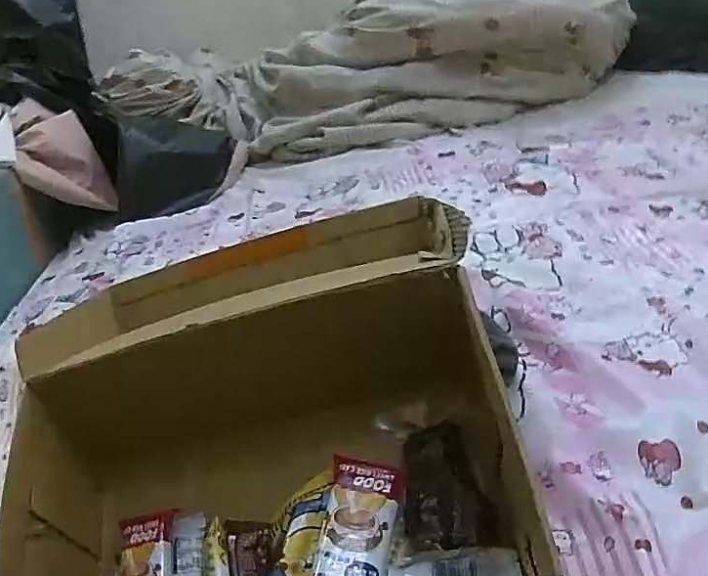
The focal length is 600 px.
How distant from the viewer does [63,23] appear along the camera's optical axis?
3.517 feet

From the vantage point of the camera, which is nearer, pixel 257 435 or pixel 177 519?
pixel 177 519

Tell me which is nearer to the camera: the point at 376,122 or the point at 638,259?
the point at 638,259

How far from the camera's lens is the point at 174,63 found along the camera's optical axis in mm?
1188

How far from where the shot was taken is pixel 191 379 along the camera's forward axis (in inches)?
14.44

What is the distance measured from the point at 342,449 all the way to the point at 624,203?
439mm

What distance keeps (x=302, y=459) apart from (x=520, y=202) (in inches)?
16.63

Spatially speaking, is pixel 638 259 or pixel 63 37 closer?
pixel 638 259

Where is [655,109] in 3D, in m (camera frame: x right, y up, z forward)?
(0.509, 0.335, 0.918)

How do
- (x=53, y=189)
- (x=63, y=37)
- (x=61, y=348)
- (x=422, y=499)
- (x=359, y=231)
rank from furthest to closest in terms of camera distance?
1. (x=63, y=37)
2. (x=53, y=189)
3. (x=359, y=231)
4. (x=61, y=348)
5. (x=422, y=499)

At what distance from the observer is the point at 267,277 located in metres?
0.513

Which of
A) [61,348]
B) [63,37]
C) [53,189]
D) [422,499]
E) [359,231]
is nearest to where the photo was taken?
[422,499]

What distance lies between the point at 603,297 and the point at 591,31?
73.0cm

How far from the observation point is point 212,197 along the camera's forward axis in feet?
3.343

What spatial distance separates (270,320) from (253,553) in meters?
0.135

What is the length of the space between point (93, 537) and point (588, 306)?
419mm

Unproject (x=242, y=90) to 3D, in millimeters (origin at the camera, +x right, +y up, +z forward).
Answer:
(-238, 449, 1283)

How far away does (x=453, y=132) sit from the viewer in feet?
3.228

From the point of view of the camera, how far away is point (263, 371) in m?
0.369

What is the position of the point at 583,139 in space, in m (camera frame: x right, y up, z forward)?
(0.330, 0.232, 0.825)

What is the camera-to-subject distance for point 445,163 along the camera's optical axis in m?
0.850

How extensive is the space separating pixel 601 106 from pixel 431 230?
26.51 inches

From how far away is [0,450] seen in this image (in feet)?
1.736
